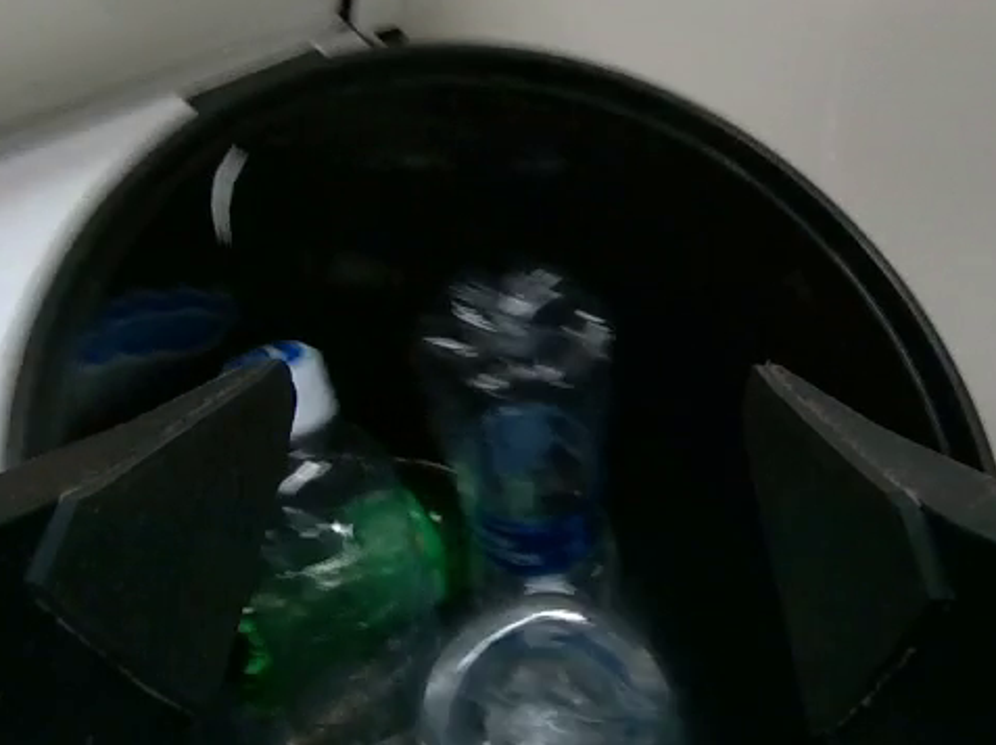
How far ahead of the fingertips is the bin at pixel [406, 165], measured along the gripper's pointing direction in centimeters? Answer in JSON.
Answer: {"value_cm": 11.8}
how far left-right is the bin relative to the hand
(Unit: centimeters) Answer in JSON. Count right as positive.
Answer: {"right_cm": -4.0}
